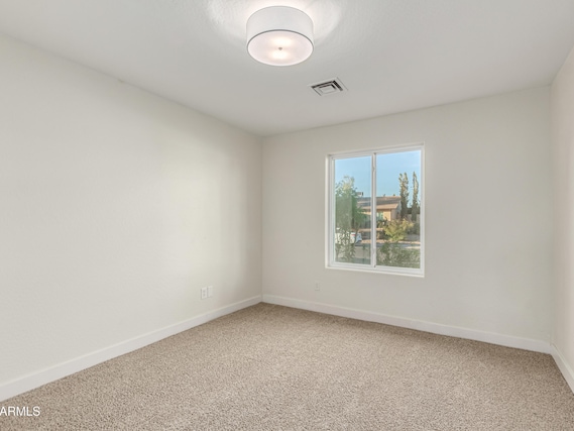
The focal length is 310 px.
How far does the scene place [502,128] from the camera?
3.08m

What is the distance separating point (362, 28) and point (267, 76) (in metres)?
0.96

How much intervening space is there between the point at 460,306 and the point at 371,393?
1618 mm

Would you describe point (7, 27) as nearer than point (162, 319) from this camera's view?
Yes

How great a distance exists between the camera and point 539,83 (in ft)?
9.28

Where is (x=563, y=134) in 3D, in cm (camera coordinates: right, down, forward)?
(221, -65, 249)

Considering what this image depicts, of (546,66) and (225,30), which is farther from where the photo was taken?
(546,66)

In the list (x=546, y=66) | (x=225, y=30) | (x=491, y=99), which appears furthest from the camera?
(x=491, y=99)

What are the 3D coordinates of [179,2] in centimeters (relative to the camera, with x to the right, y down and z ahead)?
(-63, -125, 186)

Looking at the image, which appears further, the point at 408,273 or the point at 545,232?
the point at 408,273

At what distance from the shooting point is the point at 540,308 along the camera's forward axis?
2.91 m

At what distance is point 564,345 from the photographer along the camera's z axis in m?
2.49

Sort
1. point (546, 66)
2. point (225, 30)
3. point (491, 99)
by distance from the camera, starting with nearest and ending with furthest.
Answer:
point (225, 30), point (546, 66), point (491, 99)

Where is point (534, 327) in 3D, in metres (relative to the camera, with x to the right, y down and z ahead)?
(2.32, 1.05, 2.93)

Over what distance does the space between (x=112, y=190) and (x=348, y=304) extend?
2.95 m

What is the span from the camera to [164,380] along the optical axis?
242 cm

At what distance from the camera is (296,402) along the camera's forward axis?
7.03 ft

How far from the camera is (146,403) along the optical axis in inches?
83.4

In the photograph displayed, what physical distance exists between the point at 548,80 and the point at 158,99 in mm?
3669

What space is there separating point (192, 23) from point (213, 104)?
1438 mm

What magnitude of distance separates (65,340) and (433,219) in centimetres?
361

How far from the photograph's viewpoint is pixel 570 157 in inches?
91.7

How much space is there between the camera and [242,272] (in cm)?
438
